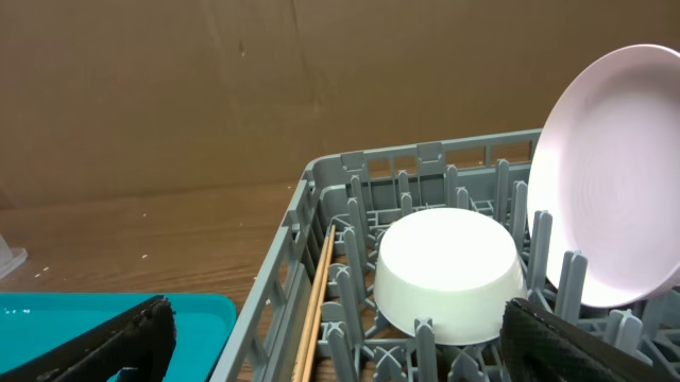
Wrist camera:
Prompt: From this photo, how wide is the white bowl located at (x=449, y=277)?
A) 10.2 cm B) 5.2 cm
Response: A) 10.2 cm

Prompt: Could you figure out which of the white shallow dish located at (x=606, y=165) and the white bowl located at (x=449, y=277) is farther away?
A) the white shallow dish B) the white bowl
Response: A) the white shallow dish

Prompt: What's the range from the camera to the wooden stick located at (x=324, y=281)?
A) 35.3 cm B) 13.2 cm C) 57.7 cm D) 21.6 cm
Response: A) 35.3 cm

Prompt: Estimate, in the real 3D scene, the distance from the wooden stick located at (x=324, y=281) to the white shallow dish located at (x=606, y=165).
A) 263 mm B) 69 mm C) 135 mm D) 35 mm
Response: A) 263 mm

